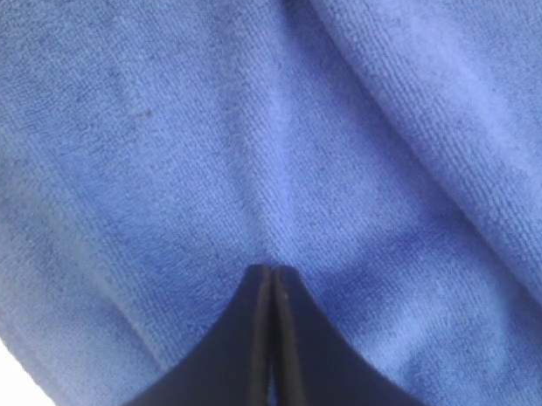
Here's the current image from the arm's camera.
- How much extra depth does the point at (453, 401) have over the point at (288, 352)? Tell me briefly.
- Just about 0.047 meters.
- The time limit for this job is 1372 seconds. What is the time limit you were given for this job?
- 1372 seconds
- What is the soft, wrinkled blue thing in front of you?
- It is a piece of blue cloth.
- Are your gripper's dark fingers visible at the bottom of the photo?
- Yes, the dark fingers can be seen at the bottom edge.
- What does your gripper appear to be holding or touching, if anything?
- The fingers are right over the blue fabric and may be touching it, but no clear grip on it can be seen.
